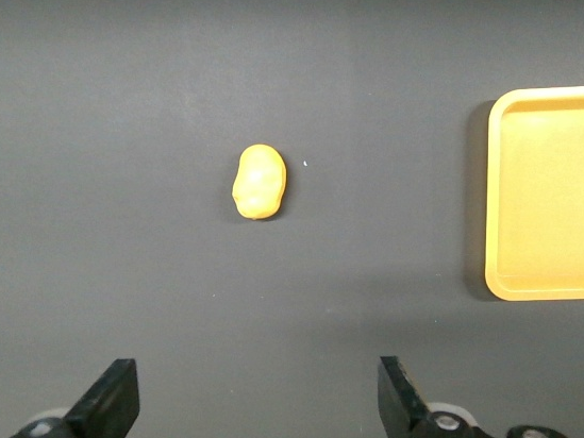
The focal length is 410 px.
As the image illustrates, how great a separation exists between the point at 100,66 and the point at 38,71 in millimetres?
85

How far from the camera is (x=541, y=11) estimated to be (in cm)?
51.8

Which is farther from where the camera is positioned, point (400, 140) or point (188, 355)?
point (188, 355)

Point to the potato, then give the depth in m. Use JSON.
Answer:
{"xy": [259, 182], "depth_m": 0.506}

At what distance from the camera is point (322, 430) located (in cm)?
59.0

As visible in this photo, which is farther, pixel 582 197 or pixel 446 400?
pixel 446 400

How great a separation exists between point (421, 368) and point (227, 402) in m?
0.283

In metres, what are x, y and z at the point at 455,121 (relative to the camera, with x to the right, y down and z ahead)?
(0.211, -0.125, 0.535)

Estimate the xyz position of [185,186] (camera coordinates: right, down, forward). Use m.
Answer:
(-0.144, -0.044, 0.557)

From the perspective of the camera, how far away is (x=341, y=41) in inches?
20.85

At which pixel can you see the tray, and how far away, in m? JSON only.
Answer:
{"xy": [497, 197], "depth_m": 0.514}

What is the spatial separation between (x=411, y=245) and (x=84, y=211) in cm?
45.0

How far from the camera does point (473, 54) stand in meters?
0.526

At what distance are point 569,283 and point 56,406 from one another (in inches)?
29.42

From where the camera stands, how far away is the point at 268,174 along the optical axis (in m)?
0.506

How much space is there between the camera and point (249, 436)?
59.5 cm

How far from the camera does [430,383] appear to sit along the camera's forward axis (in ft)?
1.892

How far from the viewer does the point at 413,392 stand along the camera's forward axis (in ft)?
0.405
